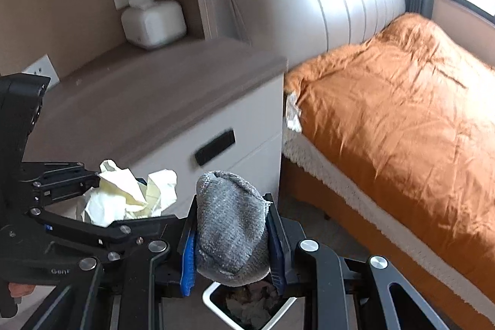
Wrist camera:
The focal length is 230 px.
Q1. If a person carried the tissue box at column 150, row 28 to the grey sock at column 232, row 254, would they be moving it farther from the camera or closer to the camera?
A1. closer

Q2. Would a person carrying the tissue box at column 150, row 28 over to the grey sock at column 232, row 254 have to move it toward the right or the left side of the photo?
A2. right

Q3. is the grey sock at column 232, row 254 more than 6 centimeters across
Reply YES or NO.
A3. NO

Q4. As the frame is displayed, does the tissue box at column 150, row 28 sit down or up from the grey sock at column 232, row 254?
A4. up

